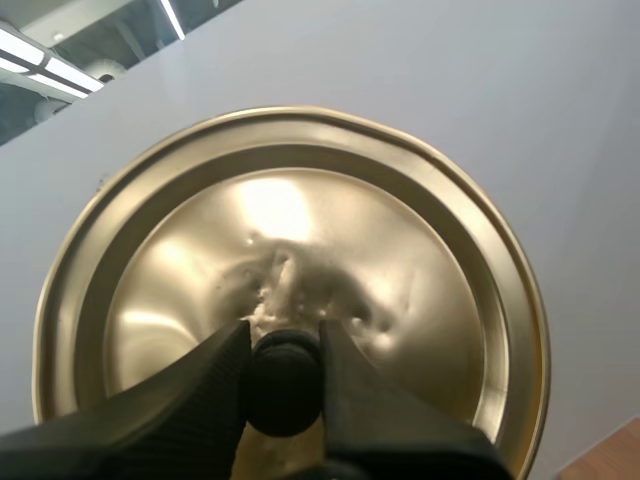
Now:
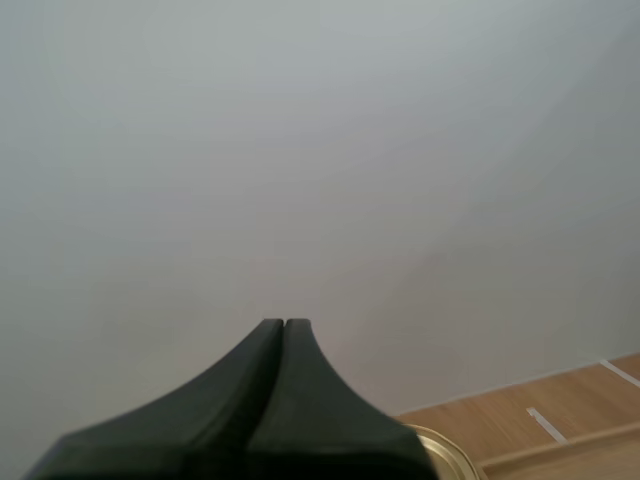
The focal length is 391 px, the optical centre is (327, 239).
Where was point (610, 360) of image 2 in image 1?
out of view
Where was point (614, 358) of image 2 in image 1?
out of view
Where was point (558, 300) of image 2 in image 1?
out of view
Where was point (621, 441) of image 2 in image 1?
out of view
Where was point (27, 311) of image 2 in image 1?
out of view
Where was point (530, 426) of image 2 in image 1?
out of view
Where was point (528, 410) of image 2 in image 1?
out of view
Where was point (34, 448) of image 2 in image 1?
out of view
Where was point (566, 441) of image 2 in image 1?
out of view
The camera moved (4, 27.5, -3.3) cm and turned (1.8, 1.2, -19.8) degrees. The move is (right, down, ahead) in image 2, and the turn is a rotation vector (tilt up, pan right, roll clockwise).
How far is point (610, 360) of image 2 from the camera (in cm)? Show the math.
Same point in image 1: out of view, so can't triangulate
Depth: about 58.8 cm
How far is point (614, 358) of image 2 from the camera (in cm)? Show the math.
Same point in image 1: out of view, so can't triangulate
Depth: about 59.2 cm
